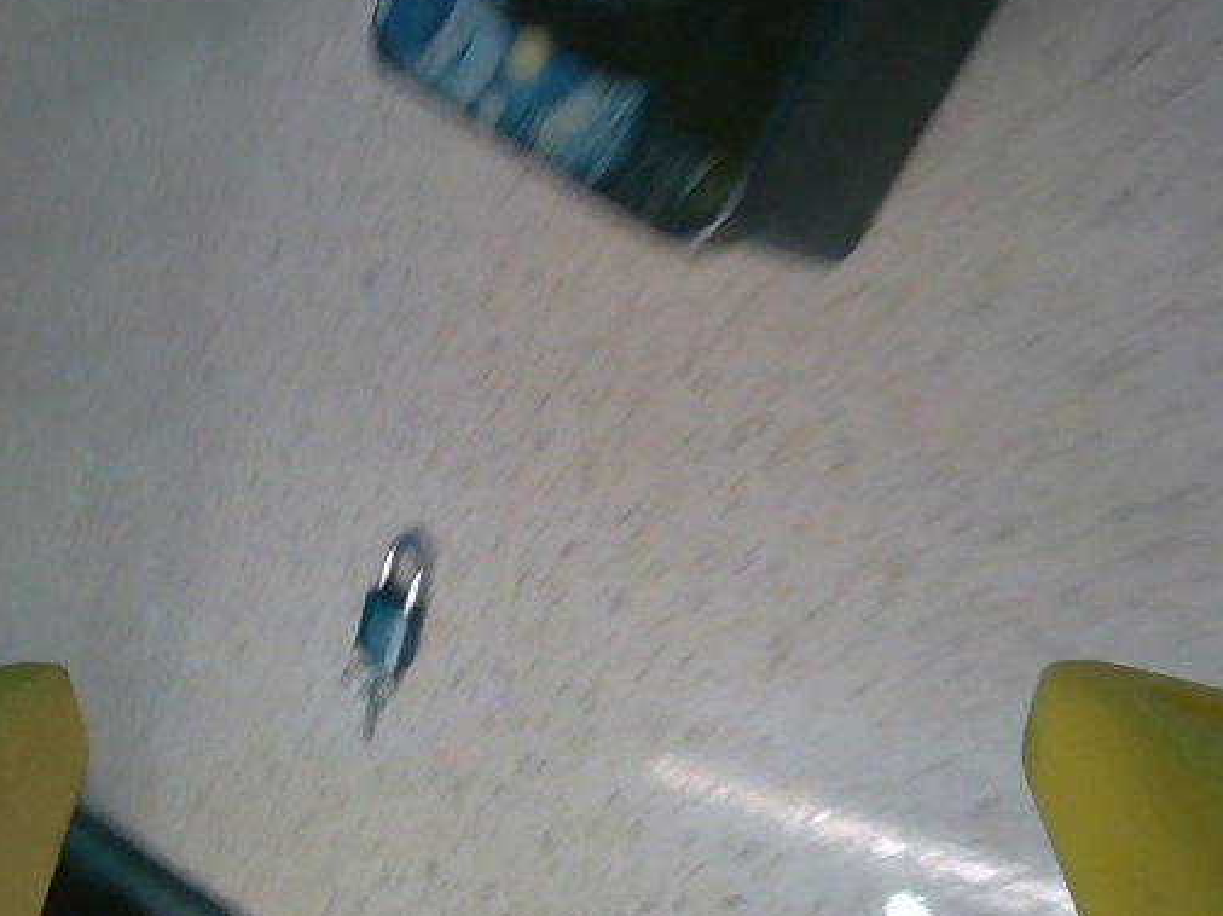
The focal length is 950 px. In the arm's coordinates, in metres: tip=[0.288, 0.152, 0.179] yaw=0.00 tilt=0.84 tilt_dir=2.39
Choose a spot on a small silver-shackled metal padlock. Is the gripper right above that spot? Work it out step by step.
Small silver-shackled metal padlock: pixel (397, 598)
Spot straight below the gripper: (1002, 541)
Error right in the image ≈ -0.213 m
Error up in the image ≈ -0.035 m
Image right, in the arm's axes = (cos(yaw), sin(yaw)) = (cos(0.00), sin(0.00)) = (1.000, 0.000)
Image up, in the arm's axes = (-sin(yaw), cos(yaw)) = (0.000, 1.000)
Move = error right · image right + error up · image up = -0.213 · (1.000, 0.000) + (-0.035) · (0.000, 1.000) = (-0.213, -0.035) m
Target = tip + move = (0.288, 0.152) + (-0.213, -0.035) = (0.075, 0.117) m
Distance to move = √((-0.213)² + (-0.035)²) = 0.216 m
Lined up (within 0.02 m)? 0.216 ≥ 0.02, so no
